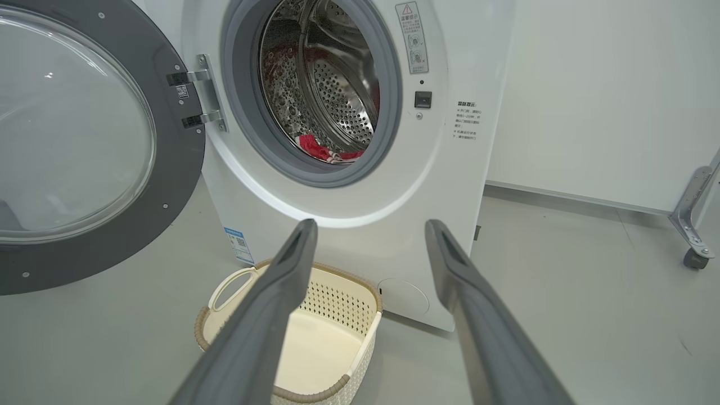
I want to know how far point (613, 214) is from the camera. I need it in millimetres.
Around 900 mm.
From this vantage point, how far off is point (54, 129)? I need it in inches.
Around 13 in.
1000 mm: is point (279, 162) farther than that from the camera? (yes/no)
No.
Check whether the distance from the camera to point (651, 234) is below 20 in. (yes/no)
No.
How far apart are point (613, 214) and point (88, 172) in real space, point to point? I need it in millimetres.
Around 1332 mm.
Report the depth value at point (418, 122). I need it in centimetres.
Around 37 cm.
